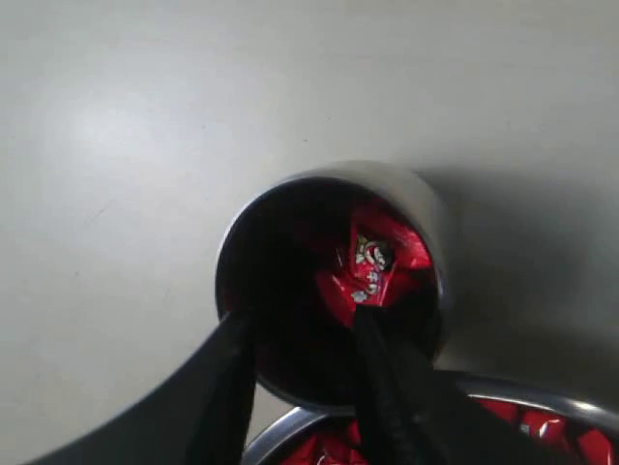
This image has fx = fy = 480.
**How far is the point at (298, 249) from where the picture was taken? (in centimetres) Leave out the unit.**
16.6

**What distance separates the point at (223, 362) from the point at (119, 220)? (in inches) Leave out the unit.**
7.2

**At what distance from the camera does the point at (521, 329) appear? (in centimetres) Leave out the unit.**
18.6

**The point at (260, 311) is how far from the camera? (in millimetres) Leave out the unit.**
152

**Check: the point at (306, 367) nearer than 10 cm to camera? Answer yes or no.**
no

